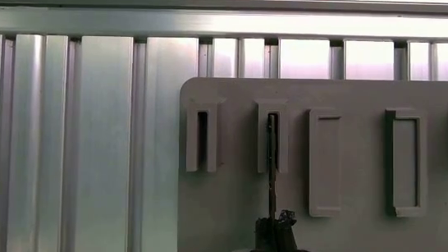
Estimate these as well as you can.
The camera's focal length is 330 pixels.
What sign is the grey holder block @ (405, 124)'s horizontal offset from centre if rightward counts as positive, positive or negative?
positive
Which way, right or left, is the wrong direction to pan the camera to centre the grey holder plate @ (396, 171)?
left
